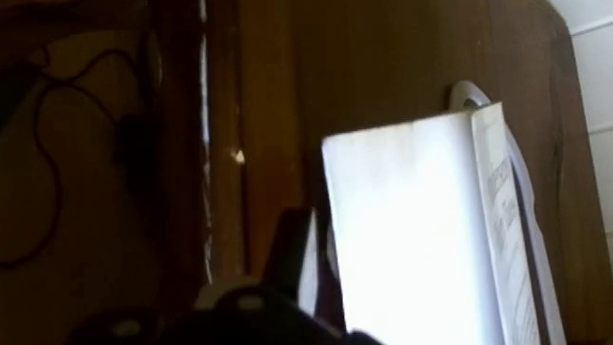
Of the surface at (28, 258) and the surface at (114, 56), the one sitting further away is the surface at (114, 56).
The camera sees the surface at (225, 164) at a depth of 225 mm.
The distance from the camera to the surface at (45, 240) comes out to 723 mm.
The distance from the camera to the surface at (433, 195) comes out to 199 mm.
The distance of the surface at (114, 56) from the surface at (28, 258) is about 248 mm.
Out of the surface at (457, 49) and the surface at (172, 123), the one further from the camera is the surface at (457, 49).
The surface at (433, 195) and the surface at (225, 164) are 68 mm apart.
